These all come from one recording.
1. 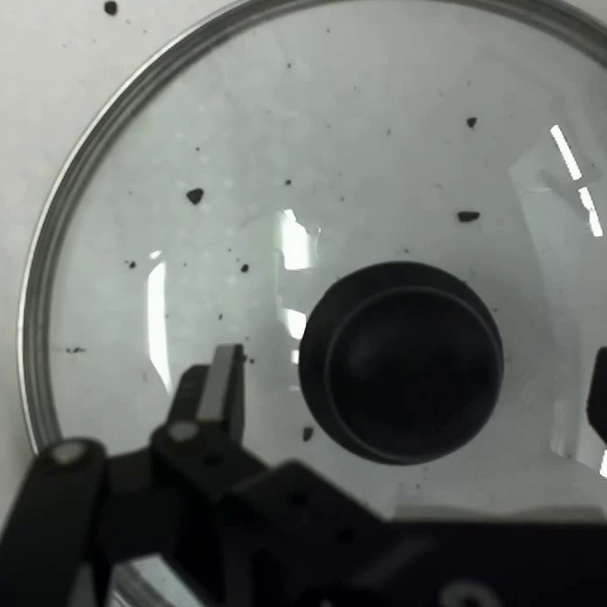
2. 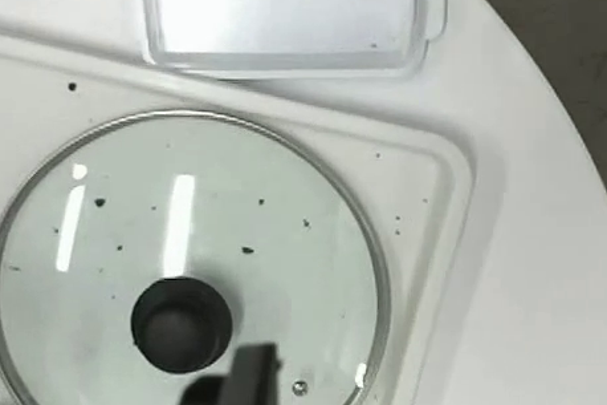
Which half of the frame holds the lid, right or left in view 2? Left.
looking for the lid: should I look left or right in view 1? Right.
